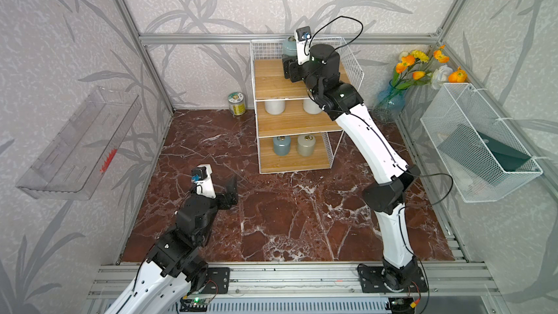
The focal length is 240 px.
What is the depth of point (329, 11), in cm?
90.4
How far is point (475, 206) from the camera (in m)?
0.82
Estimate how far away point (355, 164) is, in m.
1.03
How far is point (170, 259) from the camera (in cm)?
51.8
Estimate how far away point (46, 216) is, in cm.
60.4
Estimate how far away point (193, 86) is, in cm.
116.8
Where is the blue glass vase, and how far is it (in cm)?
(389, 106), 112.6 cm
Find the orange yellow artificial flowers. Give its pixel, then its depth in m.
(414, 67), 1.058 m
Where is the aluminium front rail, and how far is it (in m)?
(475, 280), 0.764 m
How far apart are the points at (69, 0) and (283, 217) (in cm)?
93.3
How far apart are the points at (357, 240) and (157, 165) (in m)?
0.84
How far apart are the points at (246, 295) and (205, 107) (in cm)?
86.6
